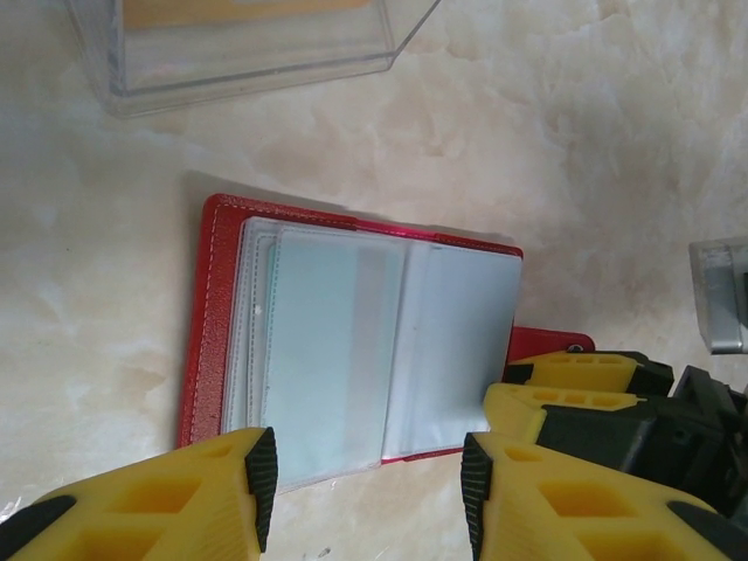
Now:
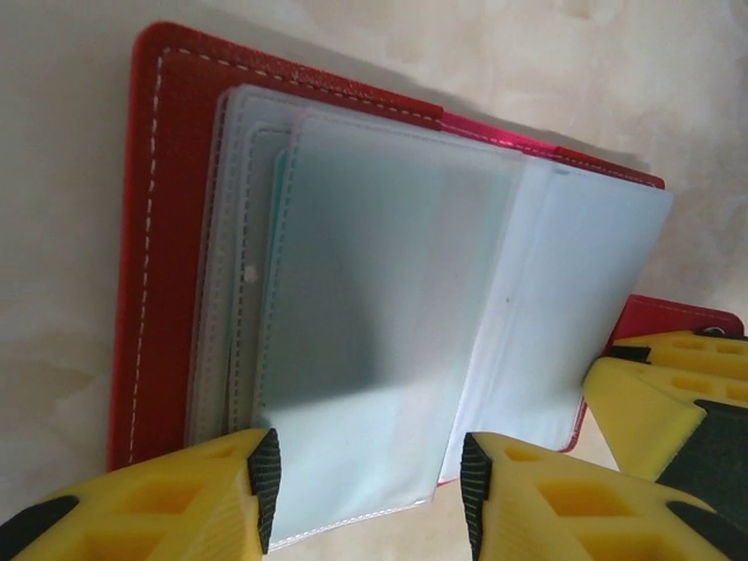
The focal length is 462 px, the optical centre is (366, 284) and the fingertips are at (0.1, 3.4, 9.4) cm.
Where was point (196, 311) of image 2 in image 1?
[230, 332]
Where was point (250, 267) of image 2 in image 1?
[258, 305]
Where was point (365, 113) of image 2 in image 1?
[313, 225]
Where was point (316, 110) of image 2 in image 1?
[288, 226]
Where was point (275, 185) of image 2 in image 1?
[270, 263]
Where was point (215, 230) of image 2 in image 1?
[240, 287]
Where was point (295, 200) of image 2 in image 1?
[280, 271]
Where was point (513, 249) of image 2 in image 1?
[409, 296]
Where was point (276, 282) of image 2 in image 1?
[273, 314]
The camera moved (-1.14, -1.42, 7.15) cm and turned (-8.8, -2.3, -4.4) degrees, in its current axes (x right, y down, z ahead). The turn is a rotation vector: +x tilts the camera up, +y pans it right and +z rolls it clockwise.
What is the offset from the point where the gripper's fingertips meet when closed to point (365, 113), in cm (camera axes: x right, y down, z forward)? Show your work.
In image 1: (313, 225)
Lens distortion: small
Corrected for the turn = (313, 225) rotated by (8.8, 2.3, 4.4) degrees = (338, 148)
Disparity in y = 148 - 113 = 35 px
Pixels from centre = 148 - 284 = -136 px
Depth = (focal length · move down - pixels from centre · move ahead) / disparity = (462 · (-1.42) - (-136) · 7.15) / 35 = (-656.04 - (-972.4)) / 35 = 316.36 / 35 = 9.0 cm
Right of the camera = (x - centre x) · depth / focal length = (365 - 366) · 9.0 / 462 = 0.0 cm
Down from the camera = (y - centre y) · depth / focal length = (113 - 284) · 9.0 / 462 = -3.3 cm
Offset = (right, down, depth) - fingertips = (0.0, -3.3, 9.0) - (0.1, 3.4, 9.4) = (-0.1, -6.7, -0.4) cm
If I closed now, would that point be between the fingertips? no
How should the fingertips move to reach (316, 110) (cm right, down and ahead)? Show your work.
In image 1: (288, 226)
Lens distortion: small
Corrected for the turn = (288, 226) rotated by (8.8, 2.3, 4.4) degrees = (312, 147)
Disparity in y = 147 - 110 = 37 px
Pixels from centre = 147 - 284 = -137 px
Depth = (focal length · move down - pixels from centre · move ahead) / disparity = (462 · (-1.42) - (-137) · 7.15) / 37 = (-656.04 - (-979.55)) / 37 = 323.51 / 37 = 8.7 cm
Right of the camera = (x - centre x) · depth / focal length = (316 - 366) · 8.7 / 462 = -0.9 cm
Down from the camera = (y - centre y) · depth / focal length = (110 - 284) · 8.7 / 462 = -3.3 cm
Offset = (right, down, depth) - fingertips = (-0.9, -3.3, 8.7) - (0.1, 3.4, 9.4) = (-1.0, -6.7, -0.7) cm
If I closed now, would that point be between the fingertips? no
